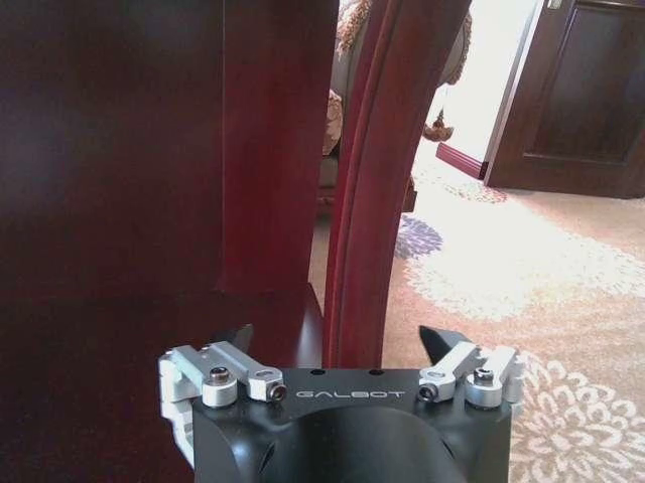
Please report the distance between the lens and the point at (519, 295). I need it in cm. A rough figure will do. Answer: 106 centimeters.
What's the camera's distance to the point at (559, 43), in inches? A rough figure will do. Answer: 63 inches.
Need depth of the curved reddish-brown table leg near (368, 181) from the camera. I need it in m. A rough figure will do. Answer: 0.40 meters.
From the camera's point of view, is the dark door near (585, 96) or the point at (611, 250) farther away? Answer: The dark door near (585, 96).
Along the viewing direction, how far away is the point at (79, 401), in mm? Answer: 582 millimeters.
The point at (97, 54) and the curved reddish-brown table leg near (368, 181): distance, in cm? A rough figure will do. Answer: 49 centimeters.
